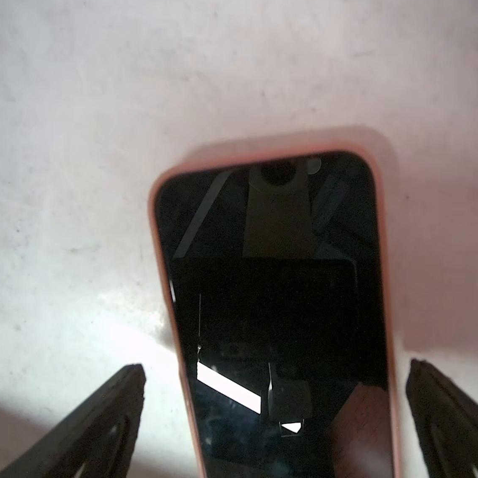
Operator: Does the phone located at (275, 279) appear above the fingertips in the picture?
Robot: Yes.
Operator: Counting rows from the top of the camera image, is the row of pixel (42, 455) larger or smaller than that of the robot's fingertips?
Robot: The row number is larger for pixel (42, 455).
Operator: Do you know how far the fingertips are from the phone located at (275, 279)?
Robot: The gap between the jaw tips and the phone located at (275, 279) is about 3.3 cm.
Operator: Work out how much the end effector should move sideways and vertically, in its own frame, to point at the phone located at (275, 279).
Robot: The in-plane displacement from the gripper axis to the phone located at (275, 279) amounts to 0.1 cm right and 2.7 cm up.
